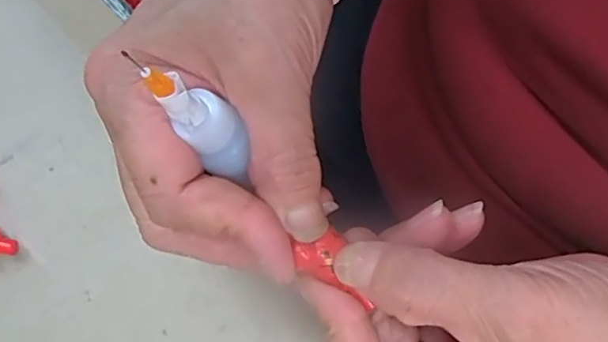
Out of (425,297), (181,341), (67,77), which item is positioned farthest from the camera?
(67,77)

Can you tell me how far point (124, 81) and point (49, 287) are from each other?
0.129 m

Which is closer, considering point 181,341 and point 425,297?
point 425,297

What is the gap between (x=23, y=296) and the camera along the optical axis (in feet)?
0.842

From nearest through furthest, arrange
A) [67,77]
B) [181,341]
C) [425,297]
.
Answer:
1. [425,297]
2. [181,341]
3. [67,77]

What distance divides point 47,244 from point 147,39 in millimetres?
134

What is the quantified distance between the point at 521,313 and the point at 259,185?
0.085 meters

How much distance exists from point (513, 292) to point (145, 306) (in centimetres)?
15.5

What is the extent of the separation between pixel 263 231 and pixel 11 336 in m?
0.146

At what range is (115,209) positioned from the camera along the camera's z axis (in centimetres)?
26.2

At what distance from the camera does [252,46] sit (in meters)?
0.173

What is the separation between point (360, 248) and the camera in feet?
0.612

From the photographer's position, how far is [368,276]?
180 millimetres

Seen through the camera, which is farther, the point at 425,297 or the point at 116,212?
the point at 116,212

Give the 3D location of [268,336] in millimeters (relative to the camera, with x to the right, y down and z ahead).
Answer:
(-15, 69, 247)

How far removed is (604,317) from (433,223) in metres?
0.059

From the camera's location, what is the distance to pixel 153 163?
169 millimetres

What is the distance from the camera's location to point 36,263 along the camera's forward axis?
0.260m

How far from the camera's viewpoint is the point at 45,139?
27.4 centimetres

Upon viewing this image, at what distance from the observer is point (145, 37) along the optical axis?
0.563 ft

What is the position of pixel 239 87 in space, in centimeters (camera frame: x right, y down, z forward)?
(-1.8, -2.4, 17.2)

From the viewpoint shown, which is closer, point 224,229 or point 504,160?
point 224,229

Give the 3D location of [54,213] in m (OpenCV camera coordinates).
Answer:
(-0.112, 0.019, 0.266)
